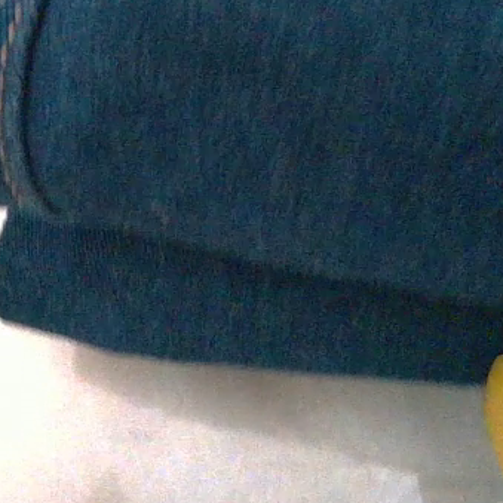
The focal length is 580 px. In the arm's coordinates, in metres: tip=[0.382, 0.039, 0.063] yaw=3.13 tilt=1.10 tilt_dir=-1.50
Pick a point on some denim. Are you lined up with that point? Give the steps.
Denim: pixel (300, 86)
Where the gripper would land if it went straight down: (225, 453)
Error right in the image ≈ 0.020 m
Error up in the image ≈ 0.024 m
Image right, in the arm's axes = (cos(yaw), sin(yaw)) = (cos(3.13), sin(3.13)) = (-1.000, 0.012)
Image up, in the arm's axes = (-sin(yaw), cos(yaw)) = (-0.012, -1.000)
Move = error right × image right + error up × image up = 0.020 × (-1.000, 0.012) + 0.024 × (-0.012, -1.000) = (-0.020, -0.024) m
New position = tip + move = (0.382, 0.039) + (-0.020, -0.024) = (0.362, 0.015) m
Length of the move = √((-0.020)² + (-0.024)²) = 0.031 m
Lined up (within 0.02 m)? 0.031 ≥ 0.02, so no
